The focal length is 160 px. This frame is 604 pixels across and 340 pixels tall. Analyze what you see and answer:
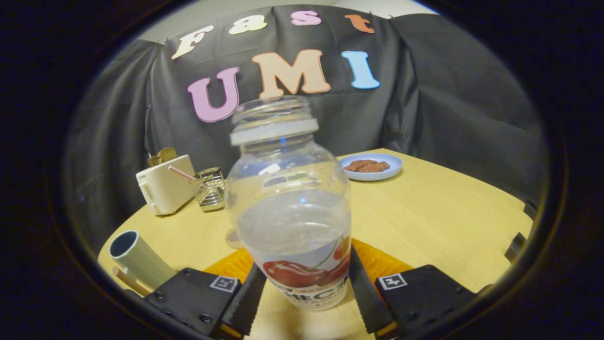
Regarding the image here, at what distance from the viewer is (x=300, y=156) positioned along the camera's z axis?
0.249 feet

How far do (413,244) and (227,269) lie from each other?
0.662ft

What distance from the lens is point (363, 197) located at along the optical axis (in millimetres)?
303

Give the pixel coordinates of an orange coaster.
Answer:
(381,263)

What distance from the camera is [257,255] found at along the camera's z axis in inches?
2.96

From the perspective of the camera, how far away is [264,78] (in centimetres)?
64.9

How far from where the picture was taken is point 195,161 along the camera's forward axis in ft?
2.482

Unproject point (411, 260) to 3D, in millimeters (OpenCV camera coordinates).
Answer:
(121, 114, 124)

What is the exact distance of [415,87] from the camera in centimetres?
64.4

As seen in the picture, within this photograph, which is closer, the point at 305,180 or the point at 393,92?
the point at 305,180

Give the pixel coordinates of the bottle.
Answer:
[289, 205]

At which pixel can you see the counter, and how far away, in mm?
(436, 215), 187 mm

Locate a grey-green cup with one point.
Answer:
(136,258)

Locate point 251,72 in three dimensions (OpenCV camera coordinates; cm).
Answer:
(-24.9, -54.1, 63.3)

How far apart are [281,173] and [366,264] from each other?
8.9cm

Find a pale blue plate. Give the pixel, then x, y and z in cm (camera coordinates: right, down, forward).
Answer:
(394, 171), at (21.9, 0.3, 34.7)

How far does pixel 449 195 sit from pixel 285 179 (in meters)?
0.349

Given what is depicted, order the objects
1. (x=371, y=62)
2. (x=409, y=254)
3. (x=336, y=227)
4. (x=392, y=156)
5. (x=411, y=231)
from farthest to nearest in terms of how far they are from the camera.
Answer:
(x=371, y=62)
(x=392, y=156)
(x=411, y=231)
(x=409, y=254)
(x=336, y=227)

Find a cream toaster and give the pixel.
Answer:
[164,188]

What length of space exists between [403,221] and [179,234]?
432 mm

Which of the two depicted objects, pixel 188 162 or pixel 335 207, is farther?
pixel 188 162

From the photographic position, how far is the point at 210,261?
0.594 ft

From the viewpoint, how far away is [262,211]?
70mm
